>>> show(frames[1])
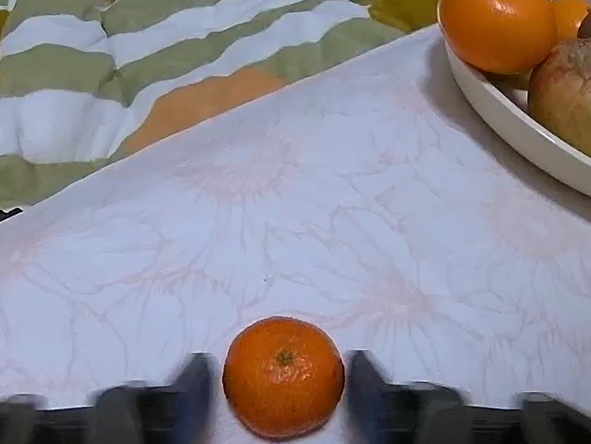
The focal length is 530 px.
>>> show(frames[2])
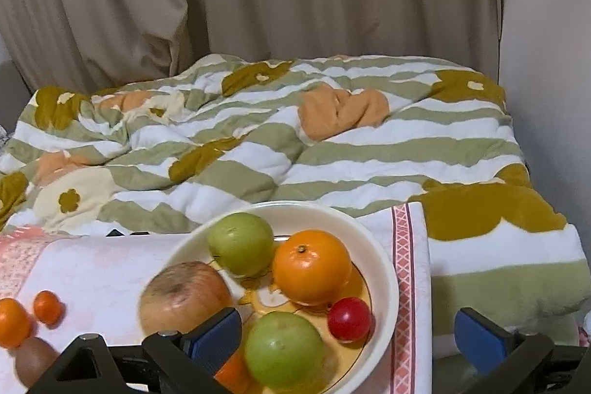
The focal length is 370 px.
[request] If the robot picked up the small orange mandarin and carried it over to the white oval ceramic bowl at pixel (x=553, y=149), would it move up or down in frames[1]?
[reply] Up
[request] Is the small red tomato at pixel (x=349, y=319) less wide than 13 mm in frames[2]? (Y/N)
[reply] N
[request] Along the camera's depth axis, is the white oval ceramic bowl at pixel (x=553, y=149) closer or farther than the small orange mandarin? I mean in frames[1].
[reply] Farther
